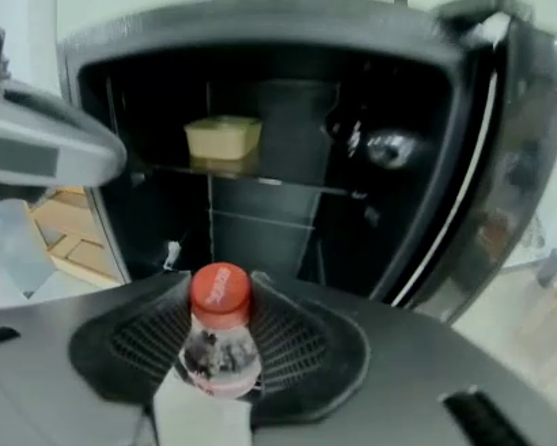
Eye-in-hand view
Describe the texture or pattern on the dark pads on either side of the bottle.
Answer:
A grid of ridges
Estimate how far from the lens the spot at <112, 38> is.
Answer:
Approximately 3.5 inches.
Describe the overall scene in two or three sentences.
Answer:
A gripper holds a clear bottle with a red cap in front of an open, dark-lined compartment with a shelf. A pale yellowish rectangular container sits on the shelf, and an open door is on the right. Part of a white object juts in from the left, with a light wooden structure in the background below it.
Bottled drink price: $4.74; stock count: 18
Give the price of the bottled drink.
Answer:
$4.74
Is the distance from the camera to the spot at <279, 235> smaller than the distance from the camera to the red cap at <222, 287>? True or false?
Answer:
false
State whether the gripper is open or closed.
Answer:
Closed around a bottle
